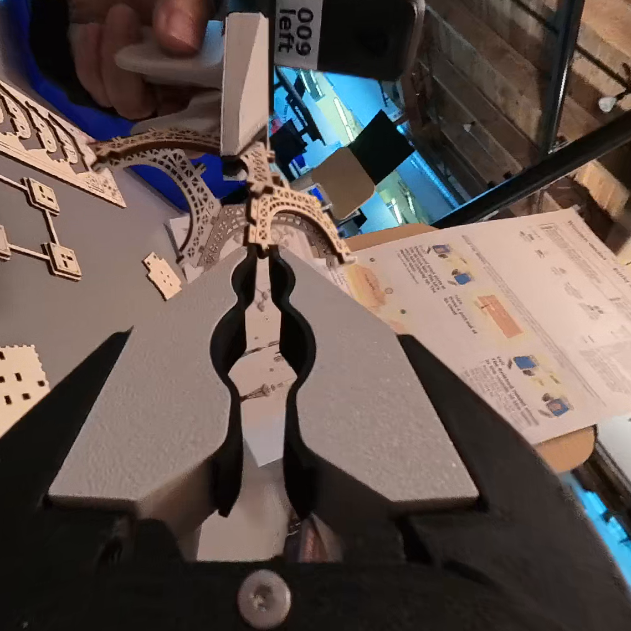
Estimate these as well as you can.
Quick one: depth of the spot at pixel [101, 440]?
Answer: 69mm.
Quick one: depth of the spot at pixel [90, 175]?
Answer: 395mm.
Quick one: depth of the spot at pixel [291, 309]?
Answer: 103mm.
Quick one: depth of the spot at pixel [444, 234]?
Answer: 630mm.
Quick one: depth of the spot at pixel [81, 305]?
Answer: 291mm.
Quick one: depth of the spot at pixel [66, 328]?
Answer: 266mm.
